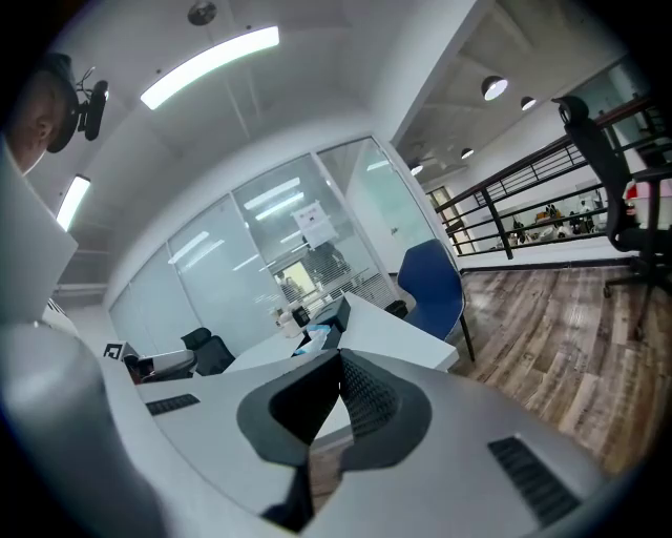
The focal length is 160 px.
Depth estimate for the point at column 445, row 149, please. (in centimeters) about 337.5 centimeters
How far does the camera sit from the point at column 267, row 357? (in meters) about 0.682 meters
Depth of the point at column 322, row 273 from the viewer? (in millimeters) about 1699 millimeters
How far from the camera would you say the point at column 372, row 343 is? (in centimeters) about 37.9 centimeters
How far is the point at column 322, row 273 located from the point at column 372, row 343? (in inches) about 53.3 inches
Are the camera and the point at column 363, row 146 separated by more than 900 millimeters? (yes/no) yes
